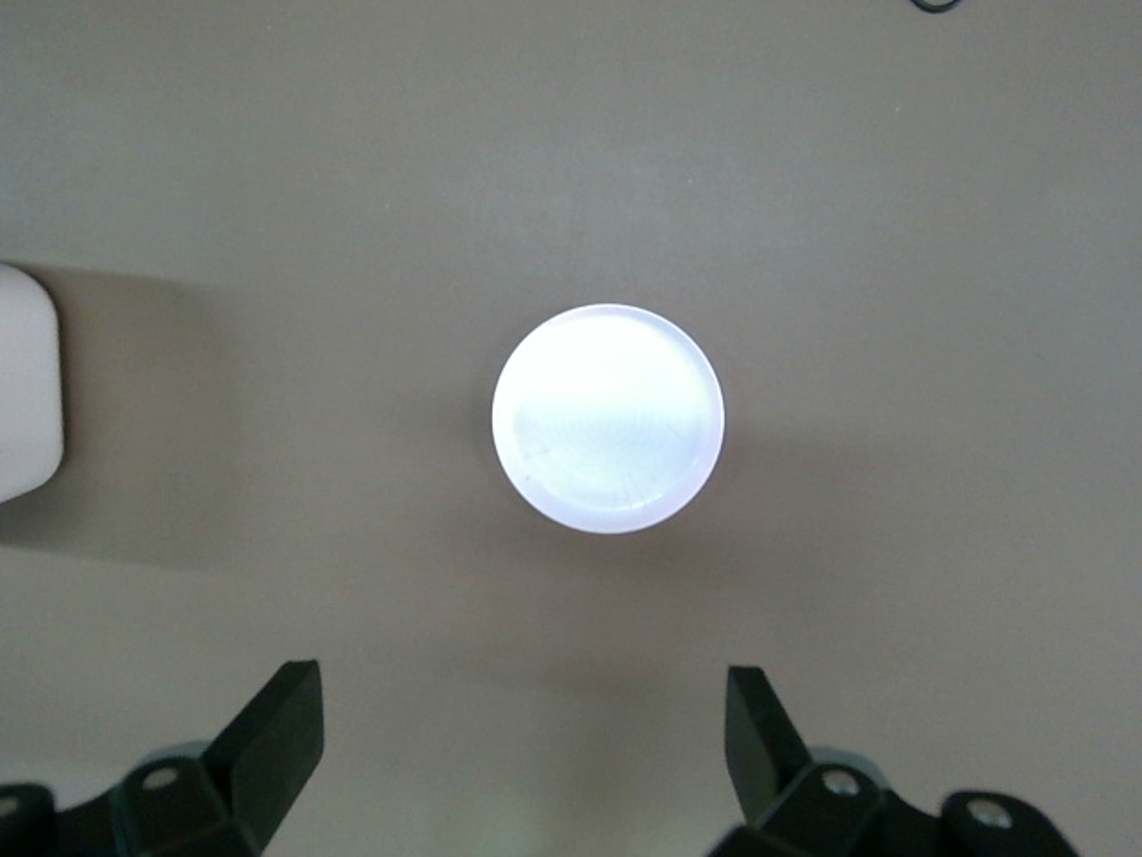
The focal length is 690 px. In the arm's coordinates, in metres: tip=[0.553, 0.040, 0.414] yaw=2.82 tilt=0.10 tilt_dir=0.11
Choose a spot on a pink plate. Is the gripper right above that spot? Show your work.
Pink plate: pixel (609, 416)
Going straight down, the gripper lands at: (601, 426)
Error right in the image ≈ 0.007 m
Error up in the image ≈ 0.008 m
Image right, in the arm's axes = (cos(yaw), sin(yaw)) = (cos(2.82), sin(2.82)) = (-0.949, 0.316)
Image up, in the arm's axes = (-sin(yaw), cos(yaw)) = (-0.316, -0.949)
Move = error right × image right + error up × image up = 0.007 × (-0.949, 0.316) + 0.008 × (-0.316, -0.949) = (-0.009, -0.005) m
Target = tip + move = (0.553, 0.040) + (-0.009, -0.005) = (0.544, 0.035) m
Distance to move = √((-0.009)² + (-0.005)²) = 0.010 m
Lined up (within 0.02 m)? 0.010 < 0.02, so yes
